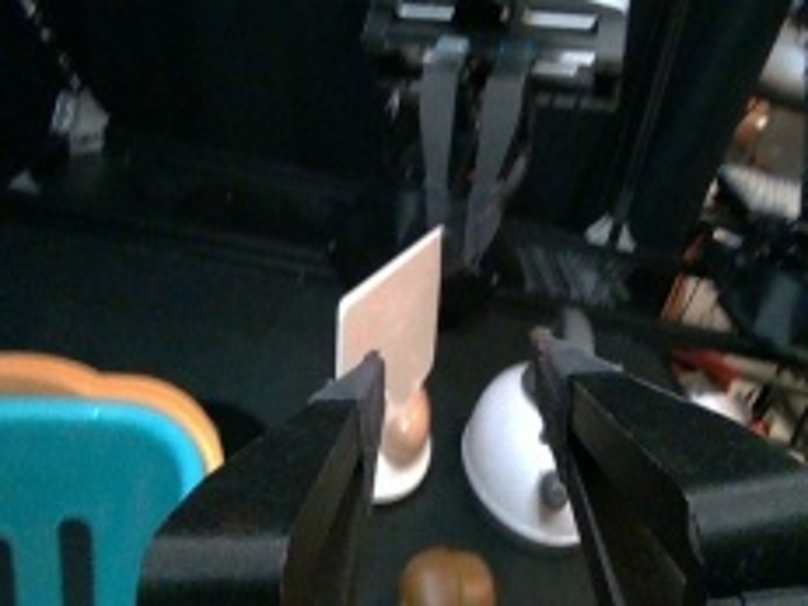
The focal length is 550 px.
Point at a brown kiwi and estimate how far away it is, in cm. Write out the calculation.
Location: (442, 600)
Edge pixels: (400, 604), (494, 604)
Apparent size = 494 - 400 = 94 px
Actual size: about 6.3 cm
Depth = focal length * actual size / apparent size = 550 * 6.3 / 94 = 36.9 cm
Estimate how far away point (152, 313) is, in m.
0.496
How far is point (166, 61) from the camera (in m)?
0.840
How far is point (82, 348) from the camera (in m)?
0.450
